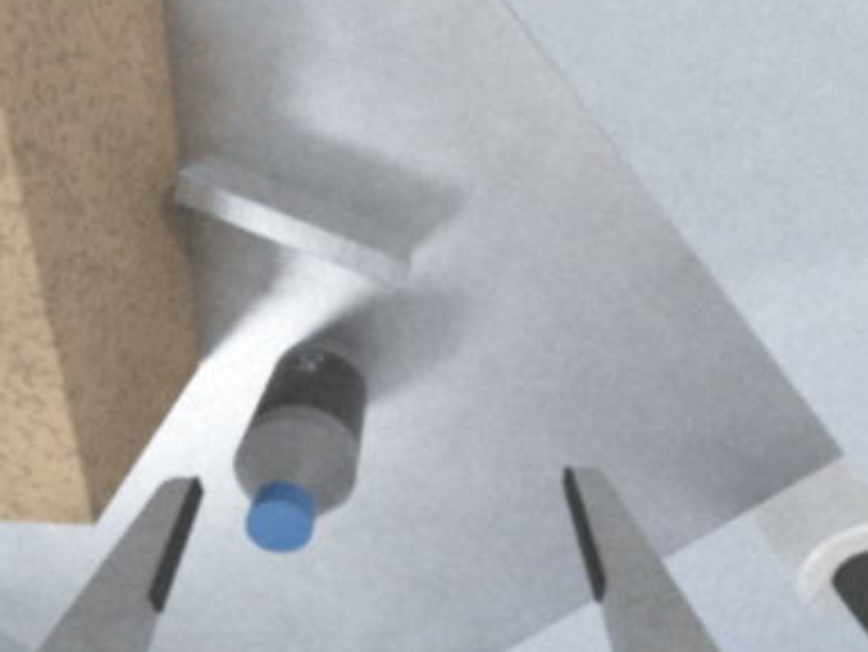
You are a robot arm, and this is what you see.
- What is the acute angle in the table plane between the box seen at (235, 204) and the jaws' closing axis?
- roughly 24 degrees
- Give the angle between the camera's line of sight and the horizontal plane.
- roughly 65 degrees
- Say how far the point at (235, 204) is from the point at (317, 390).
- roughly 4.0 inches
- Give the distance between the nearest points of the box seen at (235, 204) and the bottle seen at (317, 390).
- roughly 2.5 inches
